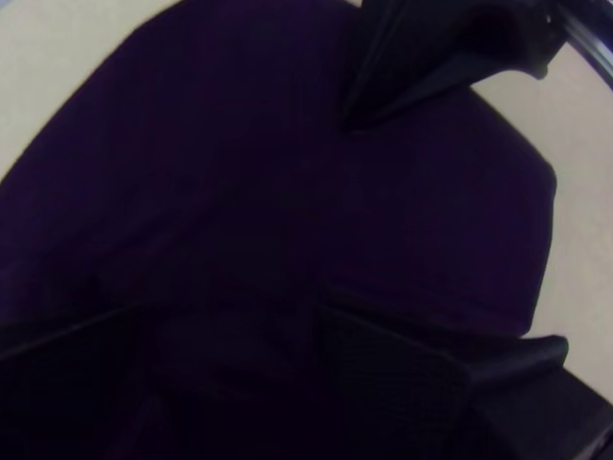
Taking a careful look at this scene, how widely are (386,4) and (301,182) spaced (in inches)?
3.12

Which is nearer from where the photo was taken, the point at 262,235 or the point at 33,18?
the point at 262,235

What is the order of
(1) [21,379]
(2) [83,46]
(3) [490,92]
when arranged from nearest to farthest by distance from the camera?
(1) [21,379] → (2) [83,46] → (3) [490,92]

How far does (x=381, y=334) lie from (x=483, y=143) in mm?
133

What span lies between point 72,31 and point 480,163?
0.28m

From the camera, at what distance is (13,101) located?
156 mm

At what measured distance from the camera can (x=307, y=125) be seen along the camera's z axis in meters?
0.15

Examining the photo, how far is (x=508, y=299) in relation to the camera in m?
0.14

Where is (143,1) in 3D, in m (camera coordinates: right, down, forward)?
(-0.110, -0.173, 0.188)

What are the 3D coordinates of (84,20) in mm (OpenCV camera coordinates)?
(-158, -165, 179)

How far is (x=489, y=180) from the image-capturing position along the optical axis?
153 mm

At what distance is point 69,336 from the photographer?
5.7cm

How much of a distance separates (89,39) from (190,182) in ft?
0.54

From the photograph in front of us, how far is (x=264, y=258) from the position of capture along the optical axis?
0.422 ft

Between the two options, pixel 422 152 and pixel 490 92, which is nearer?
pixel 422 152

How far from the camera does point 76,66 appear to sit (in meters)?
0.17

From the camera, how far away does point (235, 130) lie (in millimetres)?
138

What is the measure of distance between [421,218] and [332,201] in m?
0.04

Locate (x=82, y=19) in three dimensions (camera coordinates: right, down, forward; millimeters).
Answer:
(-160, -166, 179)

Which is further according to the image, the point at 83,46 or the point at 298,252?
the point at 83,46

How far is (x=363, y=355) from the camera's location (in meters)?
0.08

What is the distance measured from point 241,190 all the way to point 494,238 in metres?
0.12

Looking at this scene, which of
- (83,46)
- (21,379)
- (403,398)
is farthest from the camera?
(83,46)
